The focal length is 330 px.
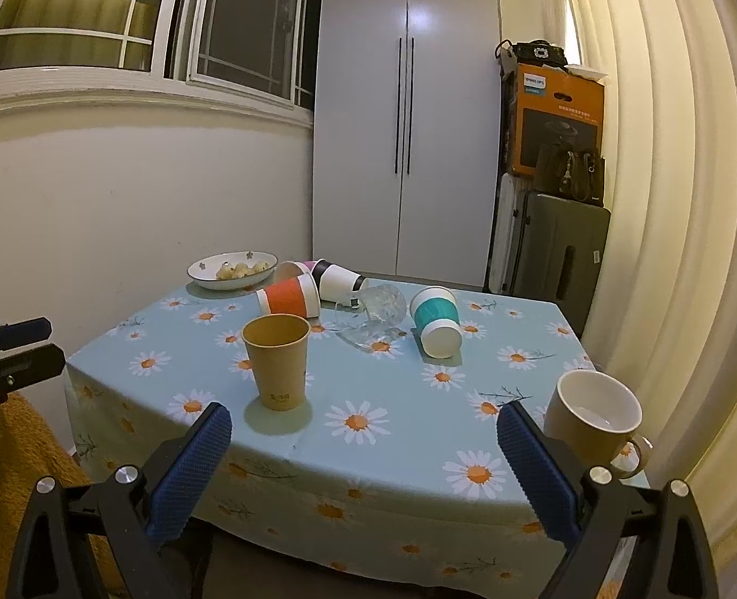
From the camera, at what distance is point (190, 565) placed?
15.79 inches

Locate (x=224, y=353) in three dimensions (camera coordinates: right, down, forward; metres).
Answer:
(-0.203, 0.075, 0.431)

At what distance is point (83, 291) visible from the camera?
59.5cm

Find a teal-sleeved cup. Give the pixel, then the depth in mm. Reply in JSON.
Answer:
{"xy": [436, 321], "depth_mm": 433}

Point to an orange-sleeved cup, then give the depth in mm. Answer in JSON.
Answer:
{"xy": [291, 294], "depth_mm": 502}

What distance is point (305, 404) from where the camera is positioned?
347mm

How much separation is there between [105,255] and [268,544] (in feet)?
2.548

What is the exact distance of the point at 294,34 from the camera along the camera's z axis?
1.323m

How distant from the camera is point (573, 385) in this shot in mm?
293

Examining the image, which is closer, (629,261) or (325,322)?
(325,322)

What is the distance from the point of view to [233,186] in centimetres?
117.2

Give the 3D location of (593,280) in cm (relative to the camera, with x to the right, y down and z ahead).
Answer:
(93.3, -9.1, 114.2)

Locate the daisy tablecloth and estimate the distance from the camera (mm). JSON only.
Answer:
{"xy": [404, 389], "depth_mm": 381}

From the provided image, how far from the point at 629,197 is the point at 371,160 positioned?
129.5 centimetres

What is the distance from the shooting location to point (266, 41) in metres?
1.166

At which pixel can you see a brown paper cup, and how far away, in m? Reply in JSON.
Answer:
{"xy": [278, 362], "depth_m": 0.305}

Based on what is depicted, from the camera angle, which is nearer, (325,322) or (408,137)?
(325,322)

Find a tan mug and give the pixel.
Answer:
(590,416)

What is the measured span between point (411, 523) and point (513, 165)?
1.452m

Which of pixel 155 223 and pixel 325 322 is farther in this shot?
pixel 155 223

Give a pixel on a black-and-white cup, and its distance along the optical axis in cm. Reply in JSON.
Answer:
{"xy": [339, 281], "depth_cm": 57.0}

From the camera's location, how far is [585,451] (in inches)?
9.02

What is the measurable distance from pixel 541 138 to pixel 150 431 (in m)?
1.620
